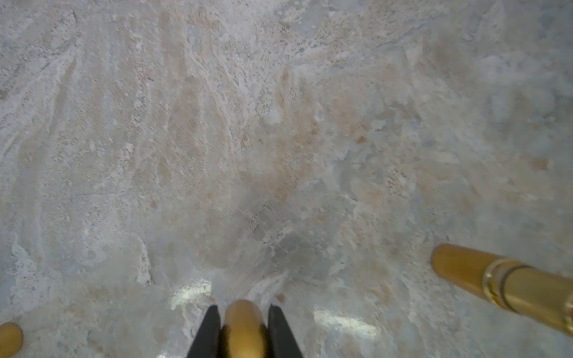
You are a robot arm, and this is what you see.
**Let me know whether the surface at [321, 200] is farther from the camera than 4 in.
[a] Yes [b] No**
a

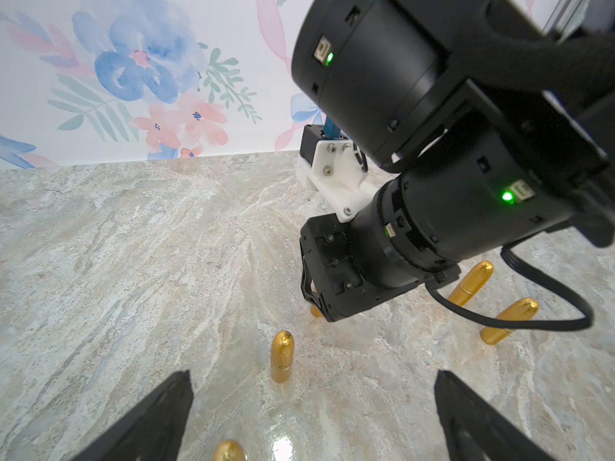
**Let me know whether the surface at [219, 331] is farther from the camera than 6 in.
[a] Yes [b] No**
a

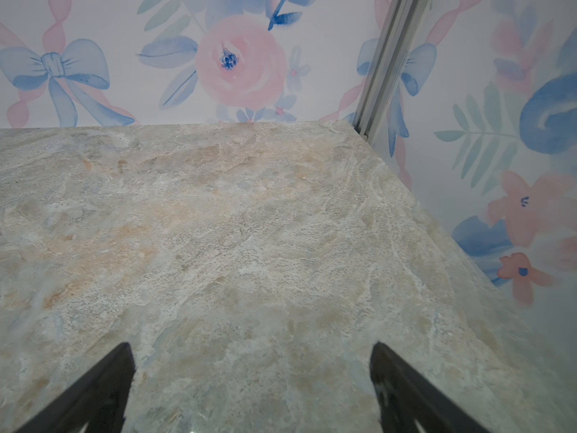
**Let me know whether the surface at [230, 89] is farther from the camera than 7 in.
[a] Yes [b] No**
a

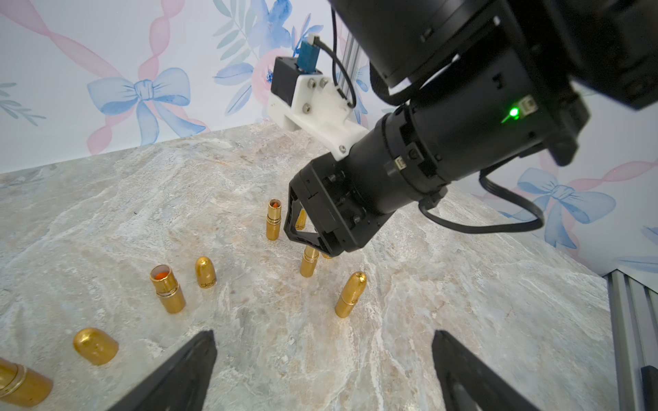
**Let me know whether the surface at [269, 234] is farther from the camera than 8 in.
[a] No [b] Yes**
b

